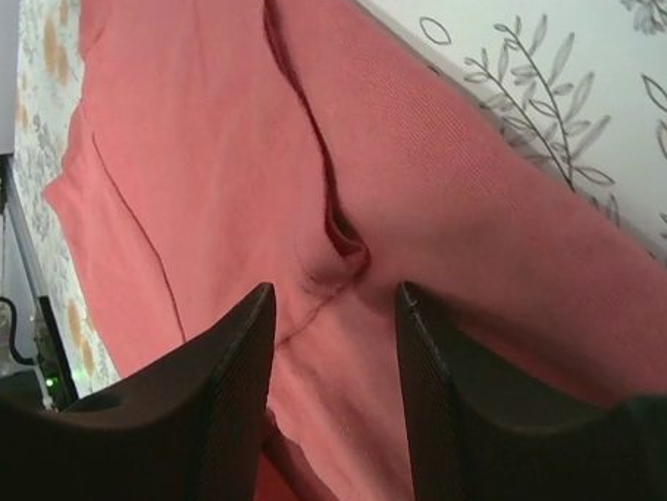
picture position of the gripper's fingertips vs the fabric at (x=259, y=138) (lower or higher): Lower.
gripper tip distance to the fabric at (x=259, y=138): 66 mm.
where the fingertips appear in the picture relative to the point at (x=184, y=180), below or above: Below.
